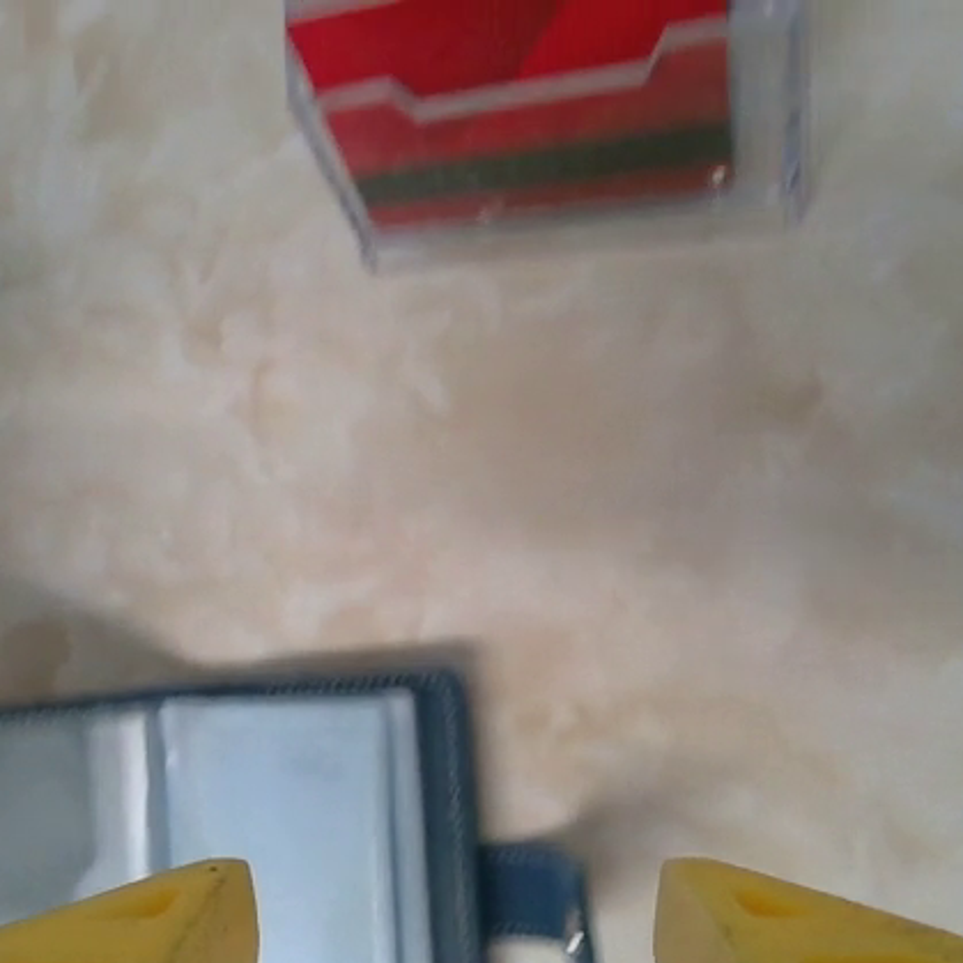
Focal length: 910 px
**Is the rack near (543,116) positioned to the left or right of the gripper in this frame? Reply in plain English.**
To grasp the rack near (543,116), the jaws have to slide right.

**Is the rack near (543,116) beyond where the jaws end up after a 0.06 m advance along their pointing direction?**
yep

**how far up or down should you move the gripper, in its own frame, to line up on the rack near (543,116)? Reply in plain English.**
In the gripper's own frame, the vertical correction needed to align with the rack near (543,116) is 0.074 m up.

